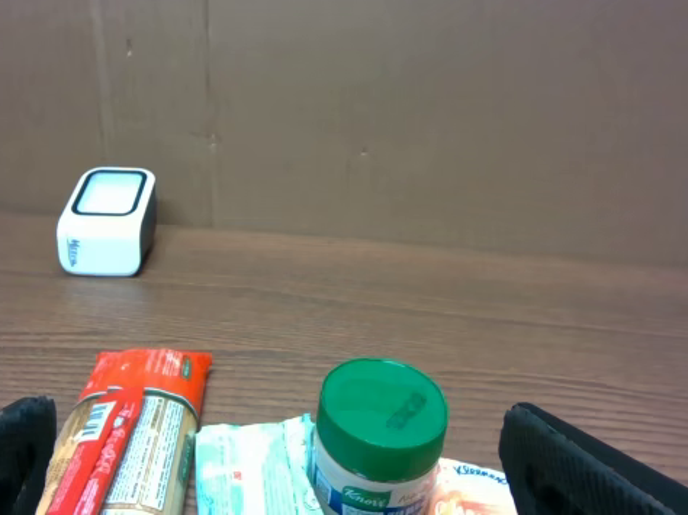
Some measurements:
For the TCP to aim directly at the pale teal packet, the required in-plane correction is 1 inch to the left and 6 inches down.
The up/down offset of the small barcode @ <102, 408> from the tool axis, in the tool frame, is 5 inches down.
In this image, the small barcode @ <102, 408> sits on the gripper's left.
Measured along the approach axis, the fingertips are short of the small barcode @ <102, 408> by 6 inches.
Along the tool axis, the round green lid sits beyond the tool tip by 4 inches.
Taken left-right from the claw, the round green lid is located 2 inches to the right.
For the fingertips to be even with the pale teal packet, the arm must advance 5 inches.
